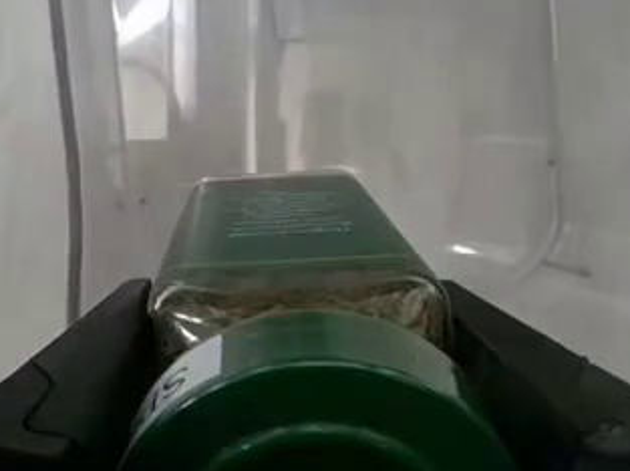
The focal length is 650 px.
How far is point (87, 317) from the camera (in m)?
0.091
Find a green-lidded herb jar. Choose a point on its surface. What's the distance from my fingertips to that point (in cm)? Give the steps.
Where the fingertips would meet: at (290, 317), depth ≈ 11.0 cm
Green-lidded herb jar: at (317, 449), depth ≈ 6.4 cm
Ahead = object depth - fingertip depth = 6.4 - 11.0 = -4.6 cm
Right of the fingertips ≈ -0.2 cm
Down from the fingertips ≈ 0.5 cm
Distance = sqrt(ahead^2 + right^2 + down^2) = sqrt((-4.6)^2 + (-0.2)^2 + 0.5^2) = 4.6 cm
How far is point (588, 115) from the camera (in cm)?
23.0
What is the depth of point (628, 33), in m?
0.231
